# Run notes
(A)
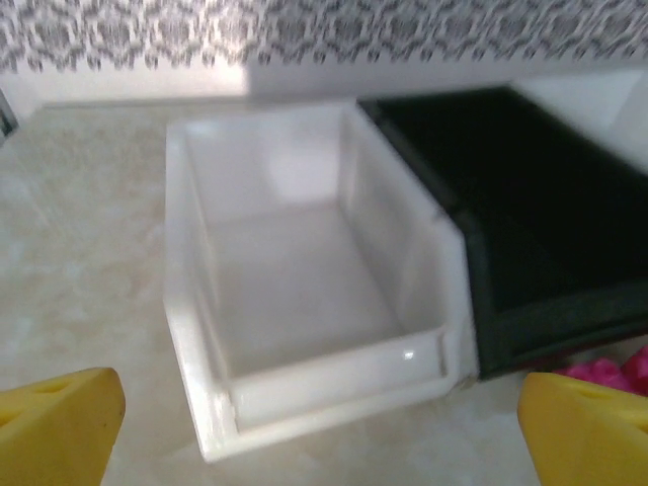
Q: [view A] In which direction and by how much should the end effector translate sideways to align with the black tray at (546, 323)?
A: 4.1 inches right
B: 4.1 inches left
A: A
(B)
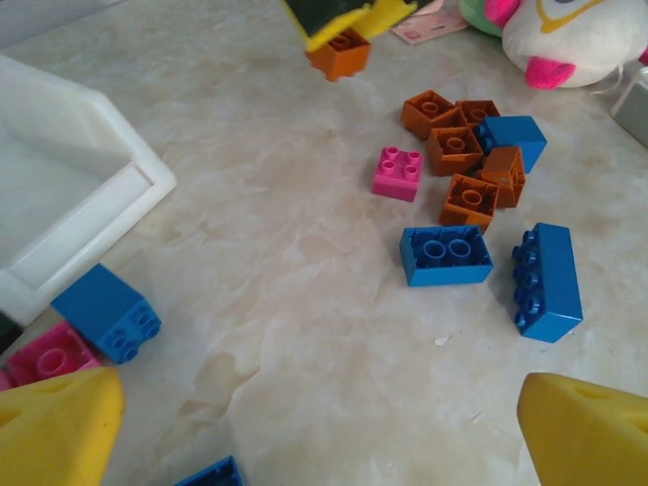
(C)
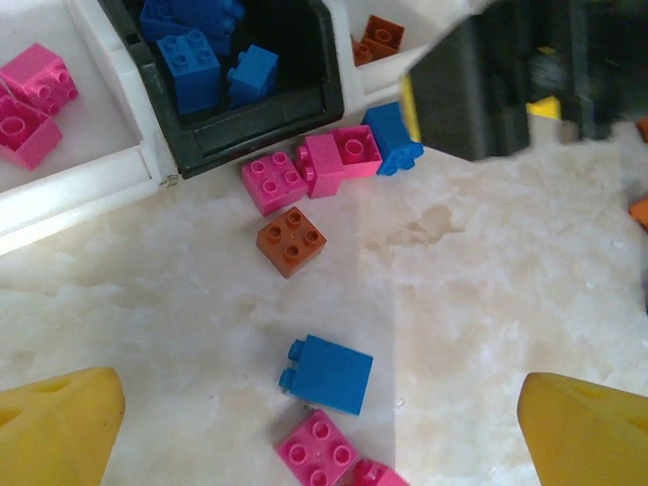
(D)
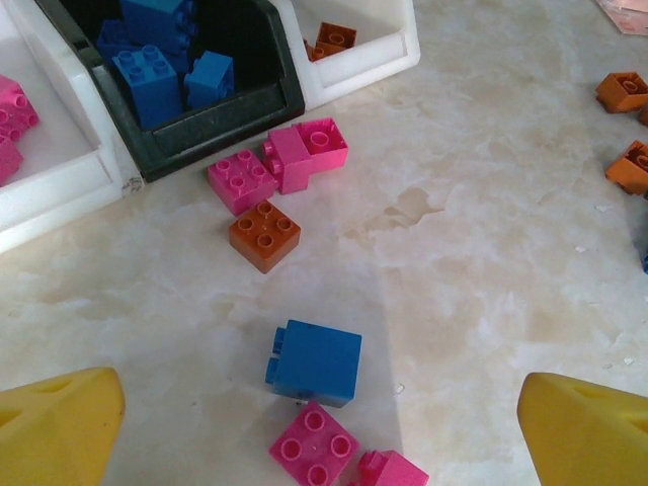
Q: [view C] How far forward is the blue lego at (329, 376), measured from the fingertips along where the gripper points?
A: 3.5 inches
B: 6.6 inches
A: A
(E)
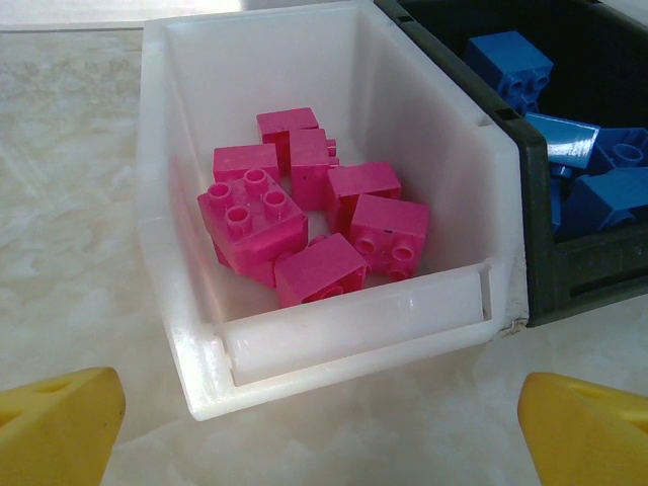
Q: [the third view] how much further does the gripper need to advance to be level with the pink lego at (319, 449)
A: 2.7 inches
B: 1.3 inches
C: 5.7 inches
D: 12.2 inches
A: A
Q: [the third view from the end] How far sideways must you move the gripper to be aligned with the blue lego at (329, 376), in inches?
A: 0.2 inches right
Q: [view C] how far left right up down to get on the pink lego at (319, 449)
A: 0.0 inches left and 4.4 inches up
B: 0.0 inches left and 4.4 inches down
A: B
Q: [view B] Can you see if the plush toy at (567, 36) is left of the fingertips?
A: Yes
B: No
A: B
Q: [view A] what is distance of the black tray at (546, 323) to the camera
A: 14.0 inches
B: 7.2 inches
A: B
